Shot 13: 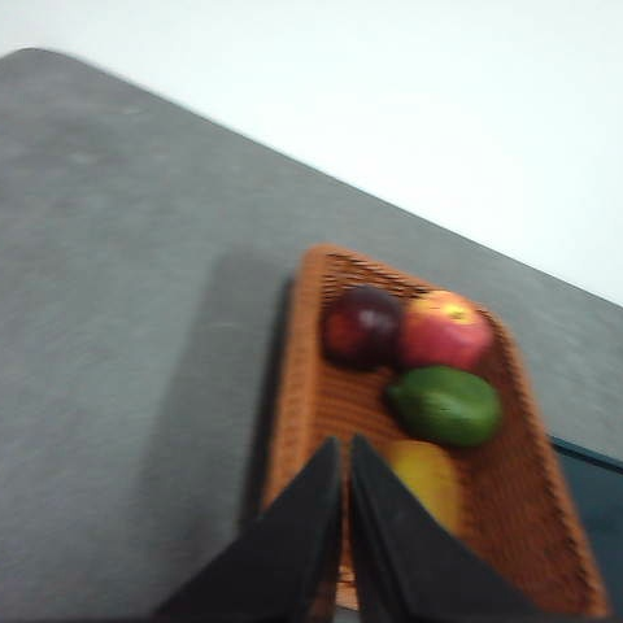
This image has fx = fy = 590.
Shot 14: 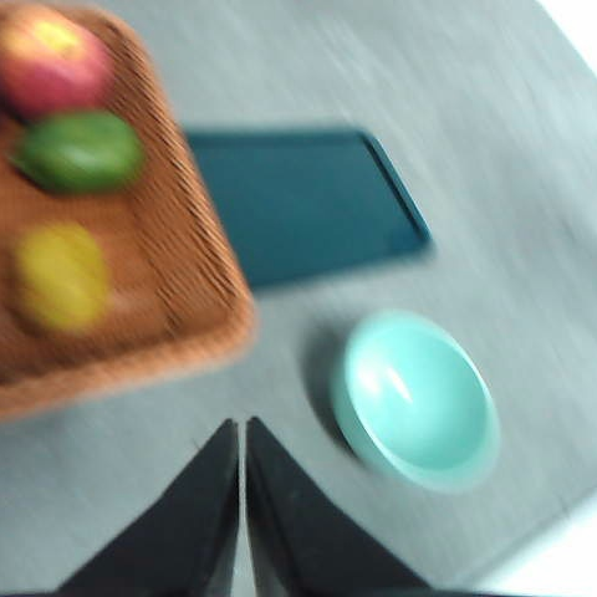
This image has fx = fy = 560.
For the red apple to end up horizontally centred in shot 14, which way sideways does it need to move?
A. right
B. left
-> A.
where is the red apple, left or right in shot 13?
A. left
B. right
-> B.
